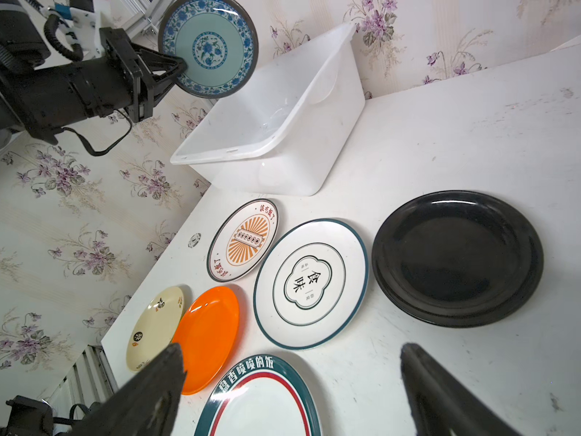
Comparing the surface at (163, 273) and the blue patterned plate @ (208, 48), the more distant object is the surface at (163, 273).
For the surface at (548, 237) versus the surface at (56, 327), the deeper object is the surface at (56, 327).
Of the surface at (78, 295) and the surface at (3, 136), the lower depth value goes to the surface at (3, 136).
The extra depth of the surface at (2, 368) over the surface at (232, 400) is 21.0 centimetres.
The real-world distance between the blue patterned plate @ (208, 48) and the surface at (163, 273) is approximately 48.0 centimetres.
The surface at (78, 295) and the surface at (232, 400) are 54.1 centimetres apart.
